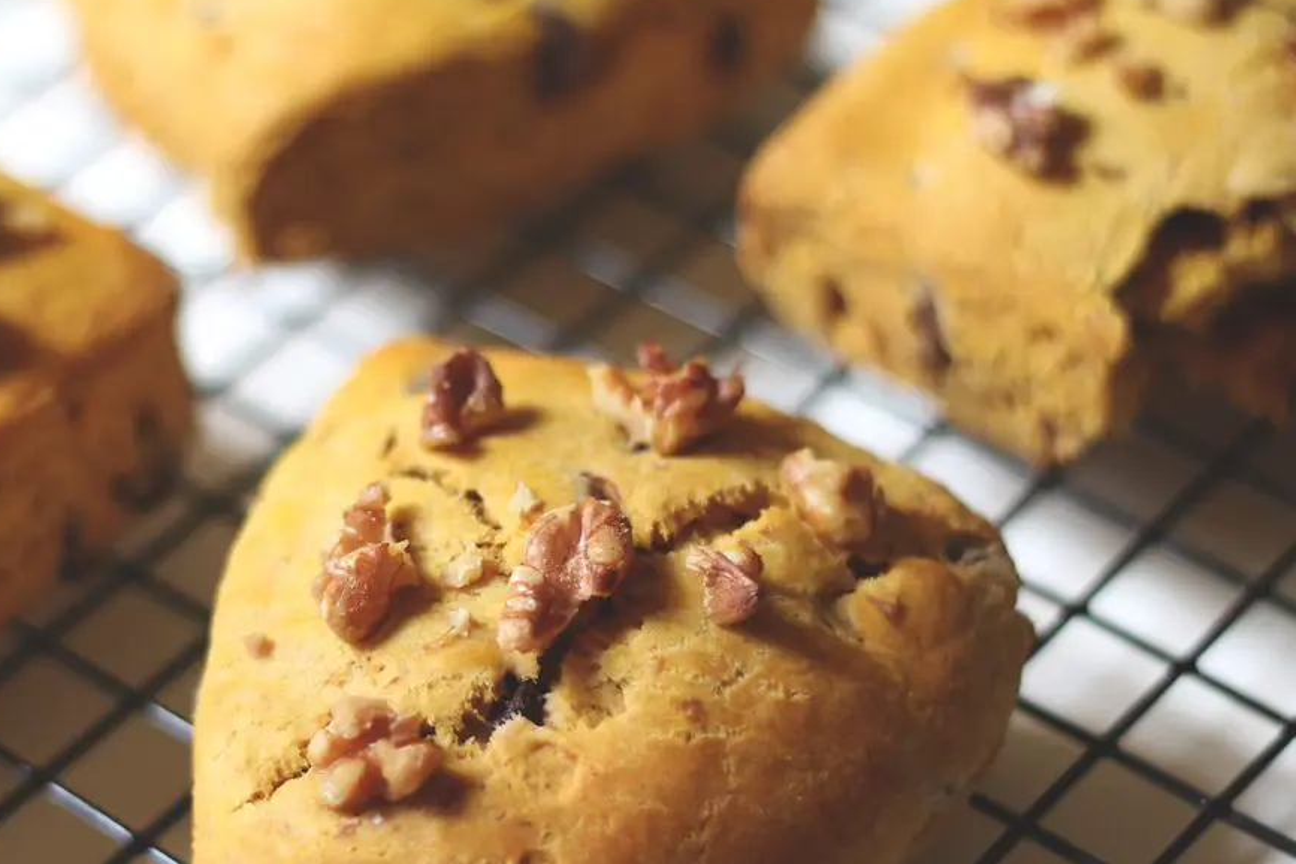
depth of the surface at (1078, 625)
34.4 cm from the camera.
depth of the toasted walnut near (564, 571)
30.3 cm from the camera.
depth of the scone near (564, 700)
29.9 cm from the camera.
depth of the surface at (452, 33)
37.0 cm from the camera.
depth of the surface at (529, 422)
32.5 cm from the camera.
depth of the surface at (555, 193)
39.2 cm from the camera.
